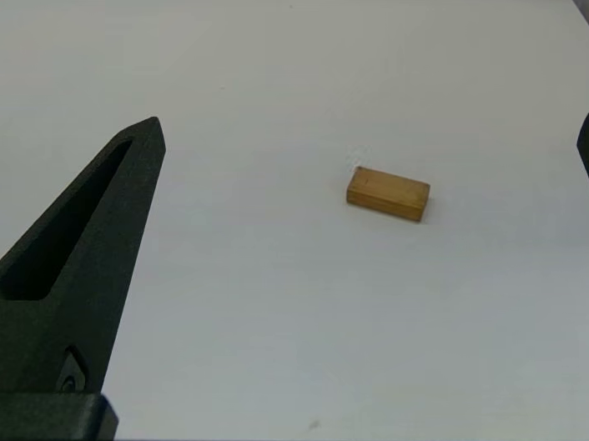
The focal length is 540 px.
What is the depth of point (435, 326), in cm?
31.3
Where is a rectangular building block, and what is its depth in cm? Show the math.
Position in the image: (383, 192)
Edge pixels: (350, 183), (425, 203)
Size in the image = √((425 - 350)² + (203 - 183)²) = 78 px
True size ≈ 5.4 cm
Depth = focal length · true size / size in the image = 540 · 5.4 / 78 = 37.4 cm
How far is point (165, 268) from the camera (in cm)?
34.6
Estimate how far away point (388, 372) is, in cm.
29.2
